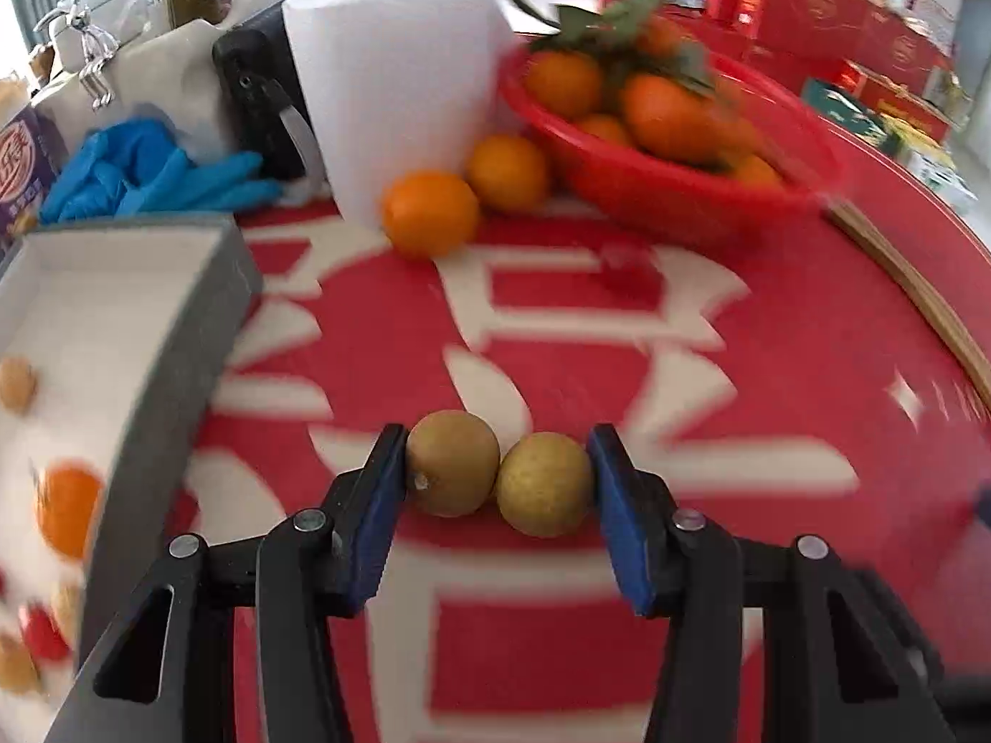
[request] Would making a life-size cutout of the yellow-green fruit at (546, 471) as large as the paper roll really is require scaling it up?
[reply] Yes.
[request] A gripper starting at the camera moves straight at a fixed speed. Which of the orange at (430, 212) or the yellow-green fruit at (546, 471) takes less time to reach?
[reply] The yellow-green fruit.
[request] If a slot were cut just big enough for the orange at (430, 212) to pass through lying flat, could the paper roll also pass through it?
[reply] No.
[request] Drawing a vertical divider line midway between the yellow-green fruit at (546, 471) and the paper roll, which side of it is the paper roll on, right or left?
[reply] Left.
[request] Putting the paper roll and the yellow-green fruit at (546, 471) in a lunchbox without changing their sideways order in the image, on which side does the paper roll end up: left or right?
[reply] Left.
[request] If a radar at the camera scanned the scene, which of the orange at (430, 212) or the yellow-green fruit at (546, 471) would give the longer echo delay?
[reply] The orange.
